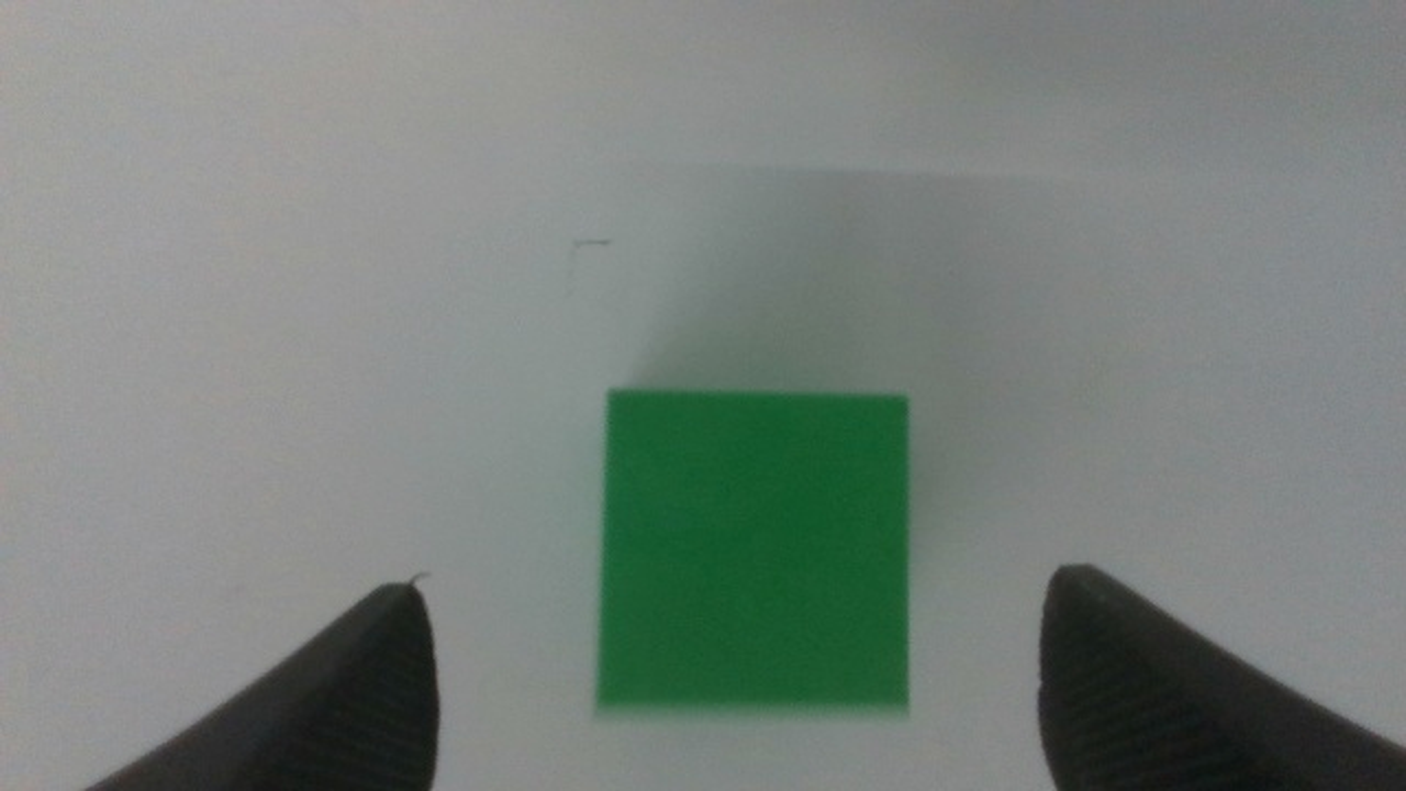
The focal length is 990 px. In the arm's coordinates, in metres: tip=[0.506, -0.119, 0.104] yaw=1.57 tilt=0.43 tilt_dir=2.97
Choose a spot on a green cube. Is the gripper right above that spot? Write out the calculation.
Green cube: at (754, 570)
Where the gripper would land: (723, 598)
Error right in the picture ~ 0.005 m
Error up in the picture ~ 0.004 m
Picture right, in the arm's axes = (cos(yaw), sin(yaw)) = (cos(1.57), sin(1.57)) = (0.001, 1.000)
Picture up, in the arm's axes = (-sin(yaw), cos(yaw)) = (-1.000, 0.001)
Move = error right * picture right + error up * picture up = 0.005 * (0.001, 1.000) + 0.004 * (-1.000, 0.001) = (-0.004, 0.005) m
Target = tip + move = (0.506, -0.119) + (-0.004, 0.005) = (0.502, -0.114) m
Distance to move = sqrt((-0.004)**2 + 0.005**2) = 0.006 m
Lined up (within 0.02 m)? 0.006 < 0.02, so yes
